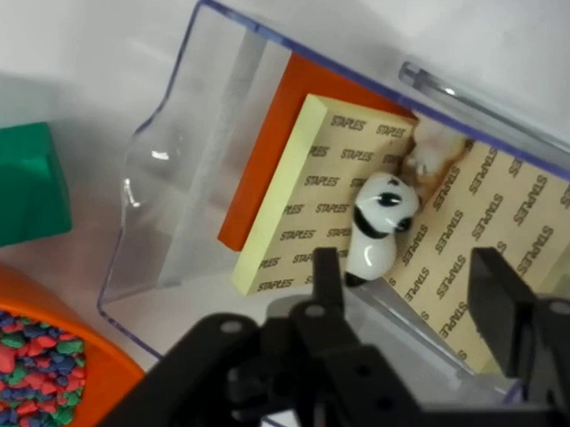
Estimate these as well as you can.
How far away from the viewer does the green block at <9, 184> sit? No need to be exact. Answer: about 18 cm
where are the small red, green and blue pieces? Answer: They're in the orange bowl.
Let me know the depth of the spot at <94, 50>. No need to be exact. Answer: about 19 cm
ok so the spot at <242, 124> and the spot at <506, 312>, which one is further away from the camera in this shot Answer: the spot at <242, 124>
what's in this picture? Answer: A wrist-camera view of a clear plastic container holding sticky note pads and a small panda figurine, with black gripper fingers at the bottom edge.
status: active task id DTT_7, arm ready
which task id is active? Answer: The active task id is DTT_7.
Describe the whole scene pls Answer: A clear plastic container sits on a white surface, holding pale yellow pads printed with STAPLES, an orange-red piece, a glossy panda figurine and another small white and tan object. To the left are a green block and an orange bowl of small red, green and blue pieces. Black gripper parts reach in from the bottom of the view.
